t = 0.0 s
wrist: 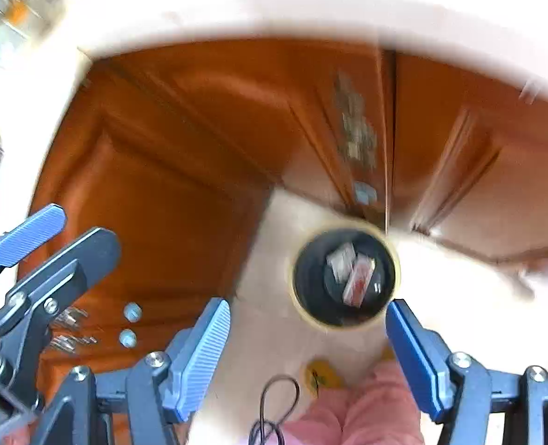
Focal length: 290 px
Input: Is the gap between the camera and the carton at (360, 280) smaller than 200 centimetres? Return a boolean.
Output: true
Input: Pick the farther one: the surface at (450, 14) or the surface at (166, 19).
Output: The surface at (166, 19) is the farther one.
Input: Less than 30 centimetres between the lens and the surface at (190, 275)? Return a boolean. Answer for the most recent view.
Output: false
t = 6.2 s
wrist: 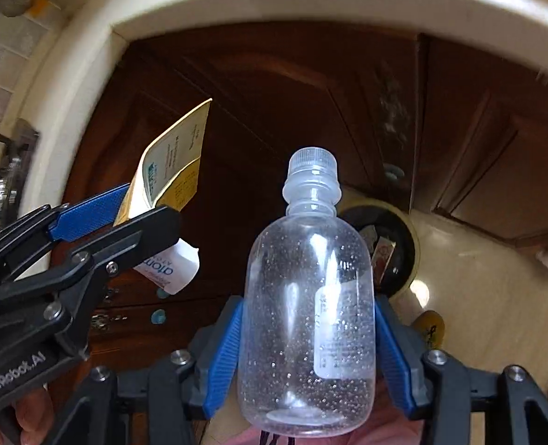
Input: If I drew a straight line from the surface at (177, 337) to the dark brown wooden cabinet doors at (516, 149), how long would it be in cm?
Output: Roughly 74.4 centimetres in a straight line.
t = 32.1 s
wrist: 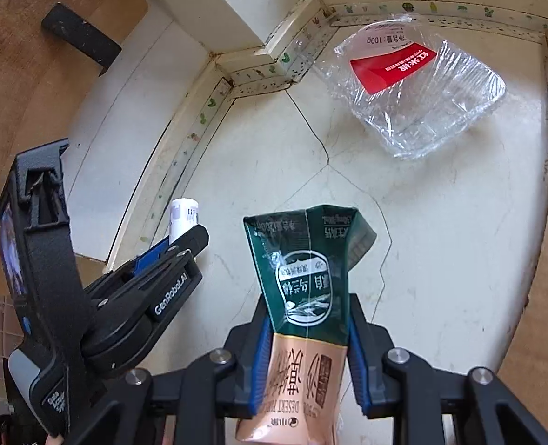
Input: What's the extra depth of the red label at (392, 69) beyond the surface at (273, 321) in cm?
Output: Something like 6.6 centimetres.
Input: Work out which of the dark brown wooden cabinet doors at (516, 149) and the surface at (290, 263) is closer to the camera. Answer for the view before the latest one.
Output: The surface at (290, 263) is the nearer one.
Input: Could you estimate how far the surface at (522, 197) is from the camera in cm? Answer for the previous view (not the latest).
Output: The surface at (522, 197) sits about 28.6 centimetres away.
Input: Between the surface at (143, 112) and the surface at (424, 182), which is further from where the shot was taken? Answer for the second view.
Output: That's the surface at (424, 182).
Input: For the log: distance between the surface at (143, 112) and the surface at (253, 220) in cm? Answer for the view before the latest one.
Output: About 46.3 centimetres apart.
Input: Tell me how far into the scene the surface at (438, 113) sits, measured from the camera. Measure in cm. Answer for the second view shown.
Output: Estimated at 21.8 centimetres.
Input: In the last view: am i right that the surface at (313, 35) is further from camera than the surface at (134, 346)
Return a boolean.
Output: true
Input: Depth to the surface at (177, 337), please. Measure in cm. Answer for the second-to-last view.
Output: Roughly 64.2 centimetres.
